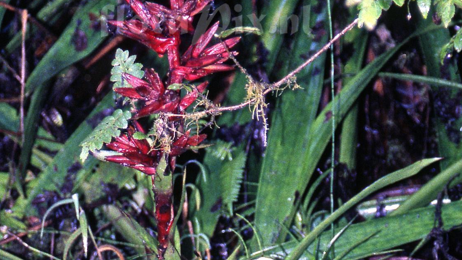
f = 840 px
Of the dry brown stick at (269, 86) and the point at (25, 221), the more remote from the camera is the point at (25, 221).
In this photo, of the point at (449, 137) and the point at (170, 135), the one closer to the camera is the point at (170, 135).
The vector from the small green leaflet at (105, 132) to the point at (166, 258) has a length of 19.9 cm.
The camera's distance to the small green leaflet at (105, 132) comes out to 100.8 cm.
In this image, the depth of the point at (166, 258) is roughly 108.1 cm.
